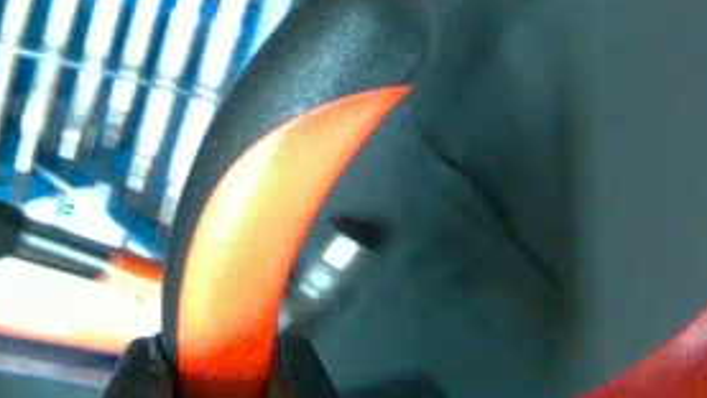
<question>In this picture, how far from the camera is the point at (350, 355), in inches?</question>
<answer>10.6 inches</answer>
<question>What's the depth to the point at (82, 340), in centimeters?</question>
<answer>23.6 centimeters</answer>
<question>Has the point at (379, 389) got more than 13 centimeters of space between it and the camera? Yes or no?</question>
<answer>yes</answer>
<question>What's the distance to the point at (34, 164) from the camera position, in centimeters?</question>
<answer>20.9 centimeters</answer>
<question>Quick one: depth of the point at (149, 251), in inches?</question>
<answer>9.0 inches</answer>
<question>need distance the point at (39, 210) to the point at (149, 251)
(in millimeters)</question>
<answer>33 millimeters</answer>
